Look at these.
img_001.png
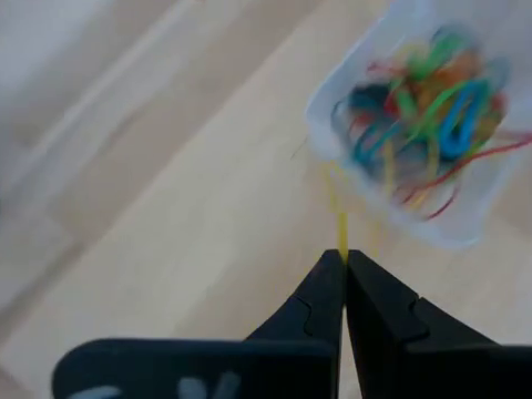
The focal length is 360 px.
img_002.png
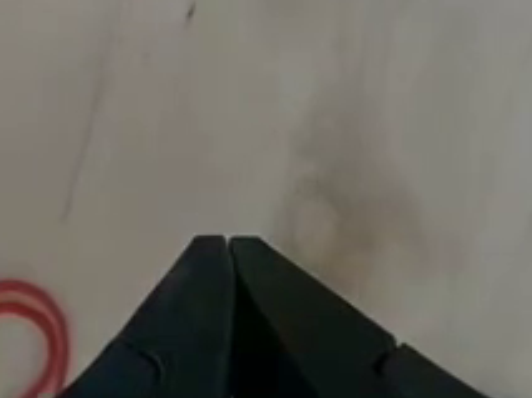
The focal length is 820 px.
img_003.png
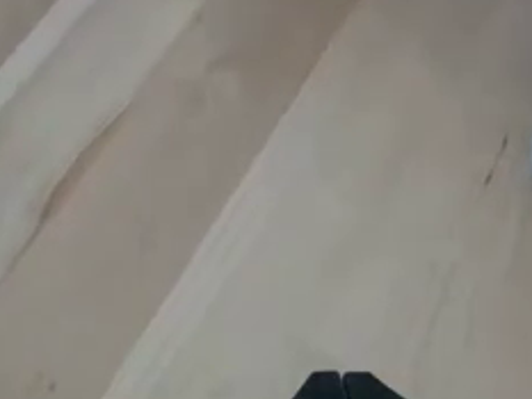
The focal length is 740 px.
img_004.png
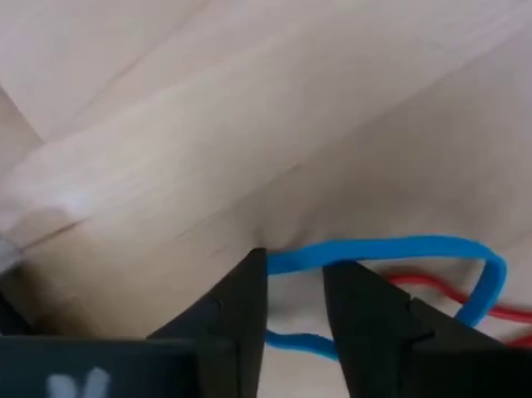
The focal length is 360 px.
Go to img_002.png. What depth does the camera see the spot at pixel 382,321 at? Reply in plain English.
The photo places the spot at pixel 382,321 at a depth of 8.0 inches.
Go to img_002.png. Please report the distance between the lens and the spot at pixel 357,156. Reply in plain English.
From the lens, the spot at pixel 357,156 is about 7.8 inches away.
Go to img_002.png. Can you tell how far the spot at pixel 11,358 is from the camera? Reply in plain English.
Looking through the camera, the spot at pixel 11,358 is about 7.3 inches away.
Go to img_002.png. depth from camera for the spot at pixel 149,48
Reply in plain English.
Relative to the camera, the spot at pixel 149,48 sits at a depth of 7.2 inches.
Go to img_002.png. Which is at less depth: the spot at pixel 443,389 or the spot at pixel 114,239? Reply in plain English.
Of the spot at pixel 114,239 and the spot at pixel 443,389, the one nearer the lens is the spot at pixel 443,389.
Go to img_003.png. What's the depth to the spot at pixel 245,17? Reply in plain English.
Seen from the camera, the spot at pixel 245,17 lies at a depth of 11.2 inches.
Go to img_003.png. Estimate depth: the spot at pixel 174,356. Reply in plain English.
In camera coordinates, the spot at pixel 174,356 has a depth of 9.0 inches.
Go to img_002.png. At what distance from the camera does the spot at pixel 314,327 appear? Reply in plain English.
In camera coordinates, the spot at pixel 314,327 has a depth of 3.2 inches.
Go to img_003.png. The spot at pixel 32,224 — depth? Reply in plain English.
The spot at pixel 32,224 appears at a camera distance of 9.5 inches.
